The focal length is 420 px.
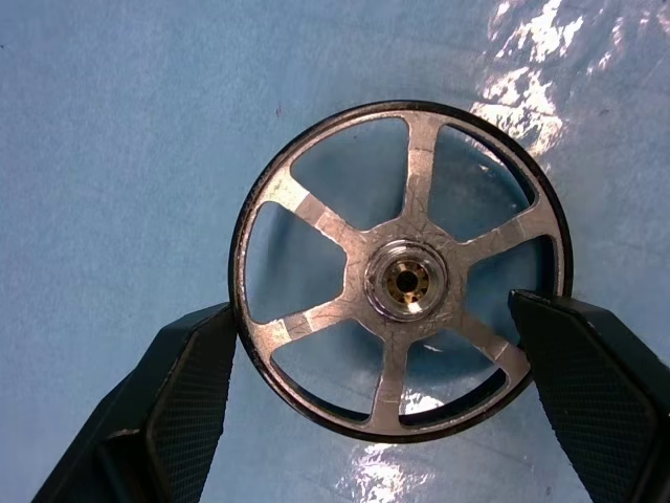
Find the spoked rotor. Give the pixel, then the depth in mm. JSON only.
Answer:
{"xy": [403, 270], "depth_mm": 92}

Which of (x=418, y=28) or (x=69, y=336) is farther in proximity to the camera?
(x=69, y=336)

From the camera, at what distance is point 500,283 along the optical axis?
117mm

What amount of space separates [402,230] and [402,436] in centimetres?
4.9

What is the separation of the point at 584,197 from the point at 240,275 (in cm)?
9.4

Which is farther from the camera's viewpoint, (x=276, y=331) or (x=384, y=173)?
(x=384, y=173)

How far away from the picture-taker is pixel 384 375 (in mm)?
97

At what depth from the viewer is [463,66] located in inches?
4.58

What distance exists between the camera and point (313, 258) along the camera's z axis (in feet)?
0.441

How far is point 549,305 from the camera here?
84mm

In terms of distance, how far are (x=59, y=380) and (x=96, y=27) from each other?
0.485ft

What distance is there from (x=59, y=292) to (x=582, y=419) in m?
0.191

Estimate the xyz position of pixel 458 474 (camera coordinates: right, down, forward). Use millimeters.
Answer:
(40, 72, 133)

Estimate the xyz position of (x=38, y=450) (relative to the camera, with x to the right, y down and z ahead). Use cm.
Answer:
(-14.1, 9.3, 19.3)

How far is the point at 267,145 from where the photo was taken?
13.6 cm

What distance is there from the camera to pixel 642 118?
107mm

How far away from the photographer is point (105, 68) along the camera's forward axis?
5.89 inches

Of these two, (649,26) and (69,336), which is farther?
(69,336)
